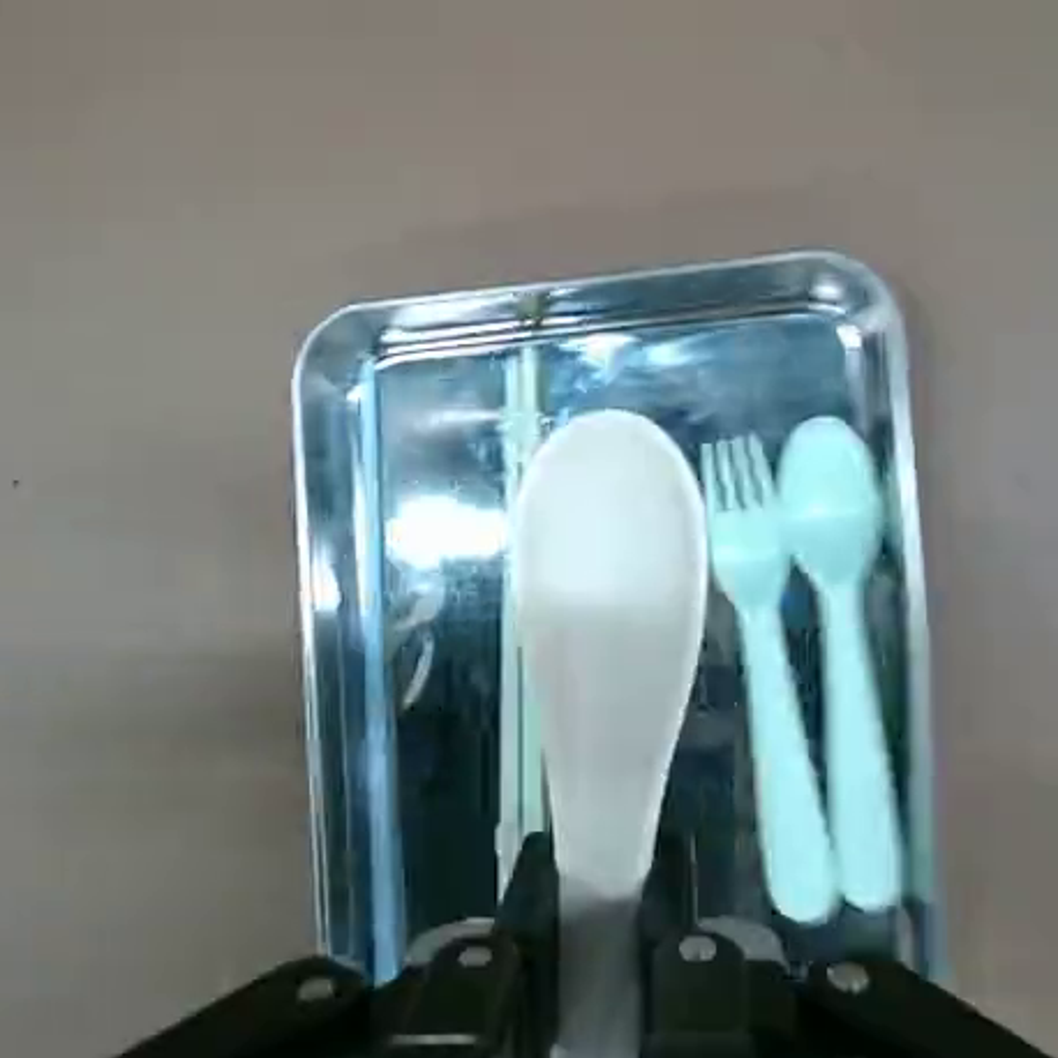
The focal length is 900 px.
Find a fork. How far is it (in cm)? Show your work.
Pixel: (744, 530)
Edge pixels: (730, 441), (812, 923)
Size in pixels = √((812 − 730)² + (923 − 441)²) = 489 px
True size ≈ 15.9 cm
Distance = focal length × true size / size in pixels = 900 × 15.9 / 489 = 29.3 cm
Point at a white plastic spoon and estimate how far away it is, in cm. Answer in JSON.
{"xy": [606, 518], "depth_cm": 14.2}
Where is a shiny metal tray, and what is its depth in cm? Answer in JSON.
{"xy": [426, 393], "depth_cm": 32.1}
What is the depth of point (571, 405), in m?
0.31
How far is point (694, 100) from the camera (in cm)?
31.1
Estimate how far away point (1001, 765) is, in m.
0.29
